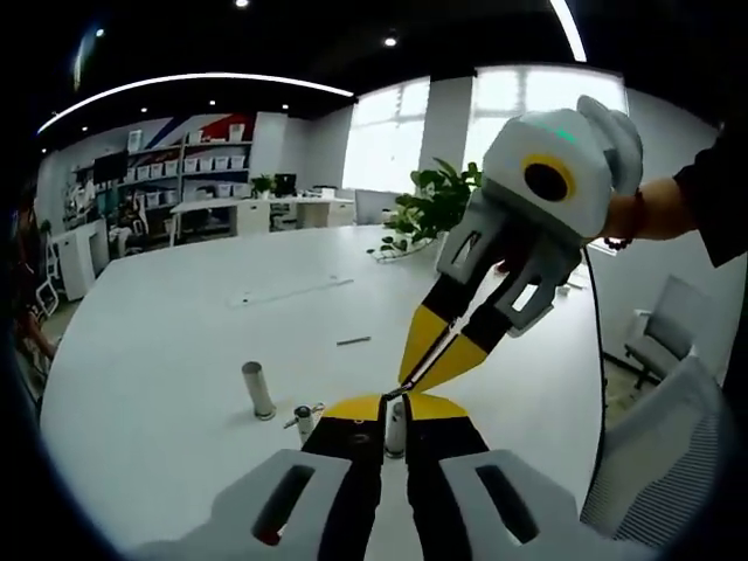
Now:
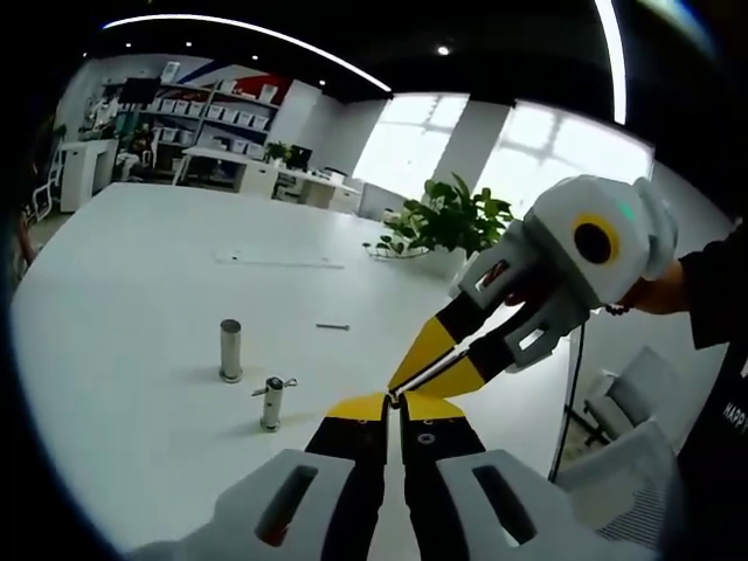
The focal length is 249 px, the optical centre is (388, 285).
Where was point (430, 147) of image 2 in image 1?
[408, 138]
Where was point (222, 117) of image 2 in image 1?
[199, 168]
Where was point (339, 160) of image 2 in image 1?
[325, 175]
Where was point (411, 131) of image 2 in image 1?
[386, 128]
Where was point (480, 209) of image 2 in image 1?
[472, 185]
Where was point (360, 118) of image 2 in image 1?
[333, 129]
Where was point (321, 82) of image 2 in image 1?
[284, 106]
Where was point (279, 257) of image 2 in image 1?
[288, 287]
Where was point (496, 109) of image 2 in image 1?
[459, 83]
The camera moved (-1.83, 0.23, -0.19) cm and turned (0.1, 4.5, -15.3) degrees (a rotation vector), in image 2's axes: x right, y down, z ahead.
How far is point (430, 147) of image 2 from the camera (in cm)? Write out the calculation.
Same point in image 1: (408, 138)
Lens distortion: too large to triangulate
Depth by eye ~ 313.9 cm
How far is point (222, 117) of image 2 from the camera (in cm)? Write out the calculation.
Same point in image 1: (199, 168)
Lens distortion: too large to triangulate
Depth by eye ~ 310.0 cm
